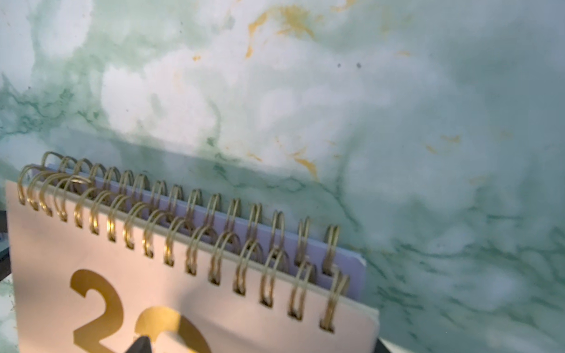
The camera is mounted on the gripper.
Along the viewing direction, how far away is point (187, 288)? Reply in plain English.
From the lens, point (187, 288) is about 9.2 centimetres away.
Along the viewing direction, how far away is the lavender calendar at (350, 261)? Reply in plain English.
From the lens, the lavender calendar at (350, 261) is about 10.3 centimetres away.
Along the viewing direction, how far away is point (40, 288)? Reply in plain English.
From the lens, point (40, 288) is about 12.0 centimetres away.
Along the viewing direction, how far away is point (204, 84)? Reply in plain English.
From the lens, point (204, 84) is about 11.1 centimetres away.
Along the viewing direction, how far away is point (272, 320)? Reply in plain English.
From the lens, point (272, 320) is about 8.5 centimetres away.
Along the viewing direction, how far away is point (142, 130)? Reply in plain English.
From the lens, point (142, 130) is about 12.3 centimetres away.
